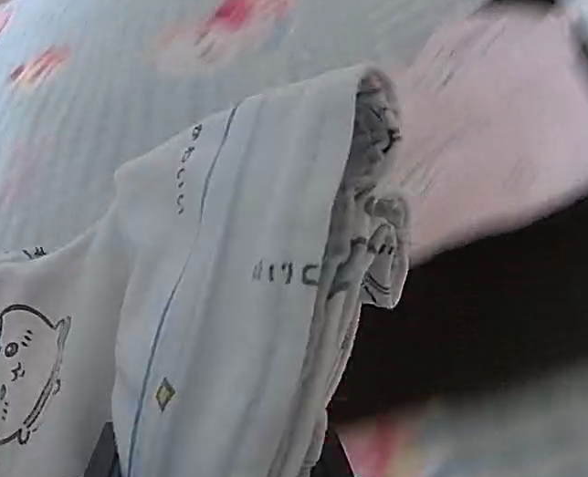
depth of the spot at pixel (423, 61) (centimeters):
33.5
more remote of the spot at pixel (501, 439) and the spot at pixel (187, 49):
spot at pixel (187, 49)
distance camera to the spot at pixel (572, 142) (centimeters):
23.7
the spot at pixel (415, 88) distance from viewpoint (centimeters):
32.5
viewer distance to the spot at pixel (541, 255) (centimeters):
26.2
